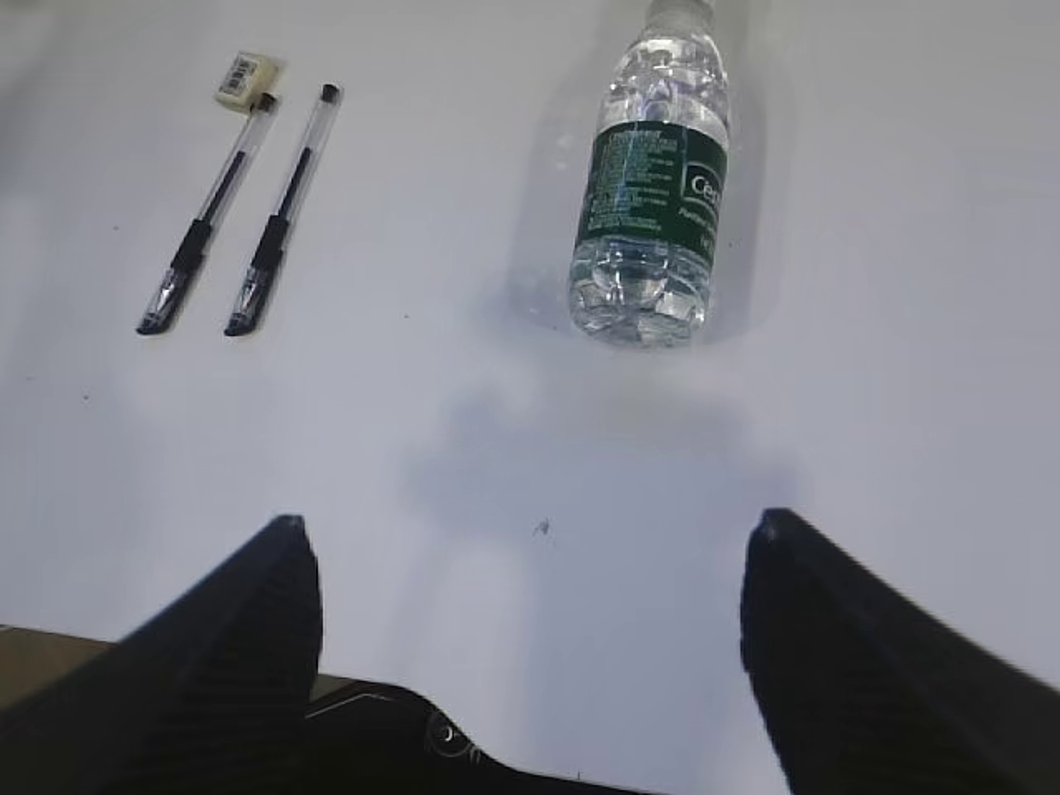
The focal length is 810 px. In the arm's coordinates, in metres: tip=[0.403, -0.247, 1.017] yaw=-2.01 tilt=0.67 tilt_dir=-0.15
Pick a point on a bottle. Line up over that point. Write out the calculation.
Bottle: at (641, 264)
Spot straight below the gripper: (639, 538)
Gap right in the image ≈ 0.008 m
Gap up in the image ≈ 0.108 m
Image right, in the arm's axes = (cos(yaw), sin(yaw)) = (cos(-2.01), sin(-2.01)) = (-0.425, -0.905)
Image up, in the arm's axes = (-sin(yaw), cos(yaw)) = (0.905, -0.425)
Move = gap right * image right + gap up * image up = 0.008 * (-0.425, -0.905) + 0.108 * (0.905, -0.425) = (0.094, -0.053) m
Target = tip + move = (0.403, -0.247) + (0.094, -0.053) = (0.497, -0.300) m
Distance to move = sqrt(0.094^2 + (-0.053)^2) = 0.108 m
Lined up before moving (within 0.02 m)? 0.108 >= 0.02, so no
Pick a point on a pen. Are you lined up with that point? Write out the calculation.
Pen: at (259, 280)
Spot straight below the gripper: (639, 538)
Gap right in the image ≈ -0.193 m
Gap up in the image ≈ 0.135 m
Image right, in the arm's axes = (cos(yaw), sin(yaw)) = (cos(-2.01), sin(-2.01)) = (-0.425, -0.905)
Image up, in the arm's axes = (-sin(yaw), cos(yaw)) = (0.905, -0.425)
Move = gap right * image right + gap up * image up = -0.193 * (-0.425, -0.905) + 0.135 * (0.905, -0.425) = (0.204, 0.117) m
Target = tip + move = (0.403, -0.247) + (0.204, 0.117) = (0.607, -0.130) m
Distance to move = sqrt(0.204^2 + 0.117^2) = 0.235 m
Lined up (within 0.02 m)? 0.235 >= 0.02, so no
